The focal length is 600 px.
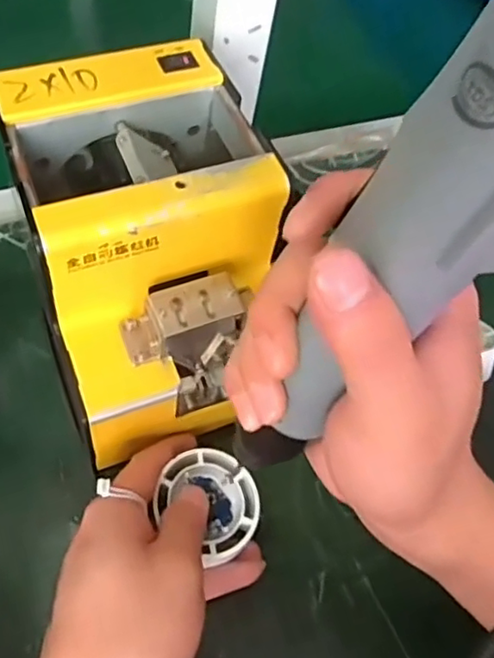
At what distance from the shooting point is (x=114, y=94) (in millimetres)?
305

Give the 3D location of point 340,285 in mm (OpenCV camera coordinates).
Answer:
(23, -12, 156)

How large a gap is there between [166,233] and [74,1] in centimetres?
91.5

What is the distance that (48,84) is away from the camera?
29.7cm

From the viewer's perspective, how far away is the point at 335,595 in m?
0.34

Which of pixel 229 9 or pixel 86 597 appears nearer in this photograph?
pixel 86 597

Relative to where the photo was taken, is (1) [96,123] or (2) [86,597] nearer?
(2) [86,597]

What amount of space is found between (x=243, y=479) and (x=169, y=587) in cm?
8.7

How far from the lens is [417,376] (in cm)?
17.6

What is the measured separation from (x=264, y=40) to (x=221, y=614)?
0.34 metres

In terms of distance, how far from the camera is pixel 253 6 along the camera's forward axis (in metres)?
0.35

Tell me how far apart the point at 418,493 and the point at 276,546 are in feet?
0.54

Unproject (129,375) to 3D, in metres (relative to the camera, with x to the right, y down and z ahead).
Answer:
(-0.062, 0.024, 0.315)

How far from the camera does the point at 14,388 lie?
36.0cm

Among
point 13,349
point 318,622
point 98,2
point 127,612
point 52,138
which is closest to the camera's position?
point 127,612

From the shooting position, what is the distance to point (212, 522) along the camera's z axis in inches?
12.31

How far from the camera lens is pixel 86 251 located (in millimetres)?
264

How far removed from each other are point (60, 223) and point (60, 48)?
0.93 meters

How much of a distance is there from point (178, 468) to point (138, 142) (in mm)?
174

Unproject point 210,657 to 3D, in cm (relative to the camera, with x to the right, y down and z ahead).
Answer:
(-1.9, 15.8, 30.8)

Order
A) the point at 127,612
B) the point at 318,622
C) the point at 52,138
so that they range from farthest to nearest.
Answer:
the point at 318,622
the point at 52,138
the point at 127,612

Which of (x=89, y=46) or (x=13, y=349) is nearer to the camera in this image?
(x=13, y=349)

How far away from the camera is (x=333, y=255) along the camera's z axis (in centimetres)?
15.5
